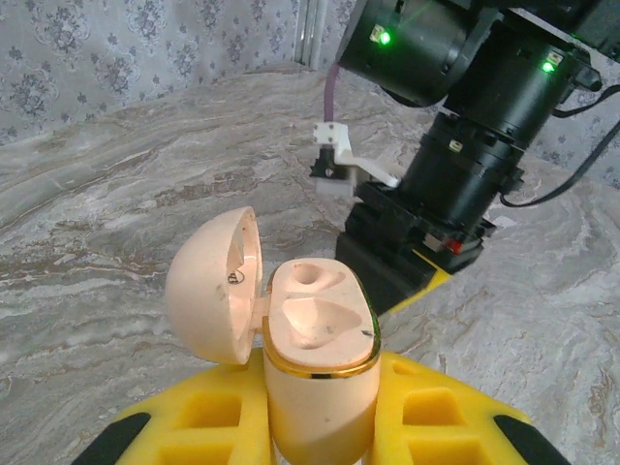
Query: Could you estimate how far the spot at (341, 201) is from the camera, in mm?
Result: 439
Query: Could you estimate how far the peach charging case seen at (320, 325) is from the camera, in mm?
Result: 77
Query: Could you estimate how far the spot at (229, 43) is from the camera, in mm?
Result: 663
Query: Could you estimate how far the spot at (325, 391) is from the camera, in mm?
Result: 61
